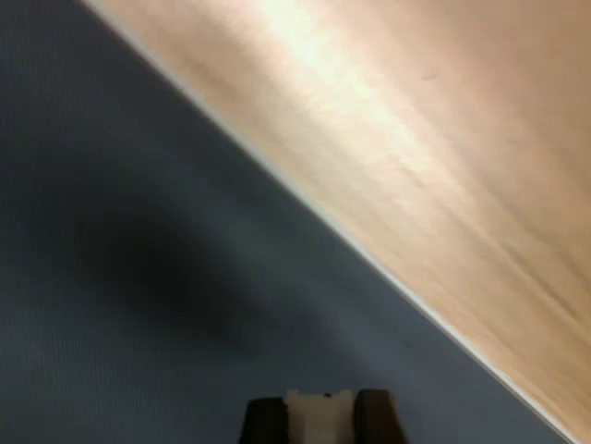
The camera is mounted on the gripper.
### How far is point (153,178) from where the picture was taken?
12.3 cm

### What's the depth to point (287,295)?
13.7 cm

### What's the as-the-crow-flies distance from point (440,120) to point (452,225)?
2.6 cm

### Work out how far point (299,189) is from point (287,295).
2.7 cm

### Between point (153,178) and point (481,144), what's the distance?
7.6 cm

